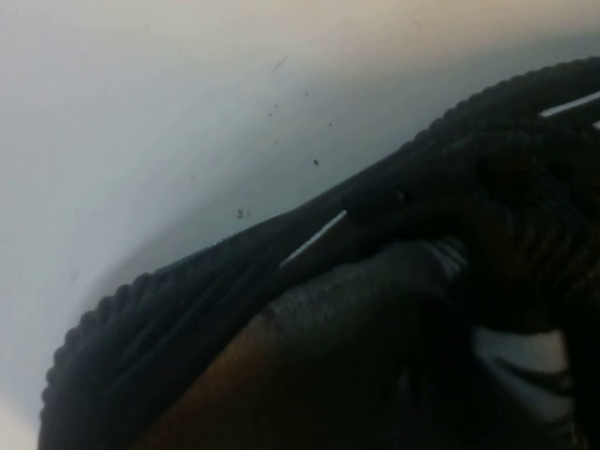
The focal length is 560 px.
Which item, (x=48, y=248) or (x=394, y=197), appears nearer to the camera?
(x=394, y=197)

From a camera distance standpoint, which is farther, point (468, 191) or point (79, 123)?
point (79, 123)

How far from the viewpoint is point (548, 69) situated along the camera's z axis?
179 millimetres

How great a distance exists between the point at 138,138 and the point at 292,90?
0.054m

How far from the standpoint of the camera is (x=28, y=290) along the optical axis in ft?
0.631

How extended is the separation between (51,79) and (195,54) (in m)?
0.049

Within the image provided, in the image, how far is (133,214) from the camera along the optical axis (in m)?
0.191

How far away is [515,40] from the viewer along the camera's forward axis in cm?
18.7

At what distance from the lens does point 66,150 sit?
19.1cm

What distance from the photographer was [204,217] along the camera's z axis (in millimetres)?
190

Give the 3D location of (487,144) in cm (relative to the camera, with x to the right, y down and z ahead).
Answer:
(4.7, -2.1, 13.7)

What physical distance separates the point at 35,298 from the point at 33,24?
92 millimetres

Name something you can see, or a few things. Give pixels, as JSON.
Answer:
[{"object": "white tongue label", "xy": [526, 357]}, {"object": "white dash", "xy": [315, 238]}]

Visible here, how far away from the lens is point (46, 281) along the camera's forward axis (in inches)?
7.56

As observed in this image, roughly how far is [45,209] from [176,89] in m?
0.060

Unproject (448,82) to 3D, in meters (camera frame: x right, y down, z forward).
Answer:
(0.052, -0.049, 0.188)

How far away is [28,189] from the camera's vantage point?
0.630 ft
